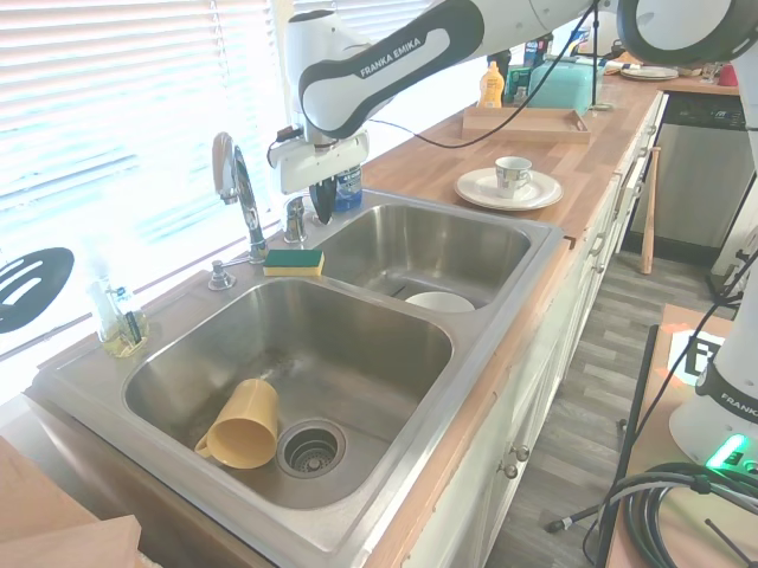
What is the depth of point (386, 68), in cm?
55.4
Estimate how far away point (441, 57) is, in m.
0.531
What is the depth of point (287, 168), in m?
0.748
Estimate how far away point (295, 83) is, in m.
0.696
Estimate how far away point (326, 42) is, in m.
0.657
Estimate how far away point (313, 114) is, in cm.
61.1
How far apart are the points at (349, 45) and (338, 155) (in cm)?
19.5
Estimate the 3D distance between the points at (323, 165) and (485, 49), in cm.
34.7
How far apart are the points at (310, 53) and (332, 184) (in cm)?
23.4
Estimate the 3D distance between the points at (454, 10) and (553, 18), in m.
0.111
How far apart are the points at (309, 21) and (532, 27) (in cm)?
30.0
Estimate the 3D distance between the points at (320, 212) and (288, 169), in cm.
13.5
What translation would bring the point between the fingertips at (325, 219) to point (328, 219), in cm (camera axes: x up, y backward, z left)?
-0.1, 0.8, -0.8
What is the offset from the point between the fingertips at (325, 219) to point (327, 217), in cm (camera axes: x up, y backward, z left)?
0.2, 1.5, -0.6
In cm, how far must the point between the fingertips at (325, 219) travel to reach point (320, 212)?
2.6
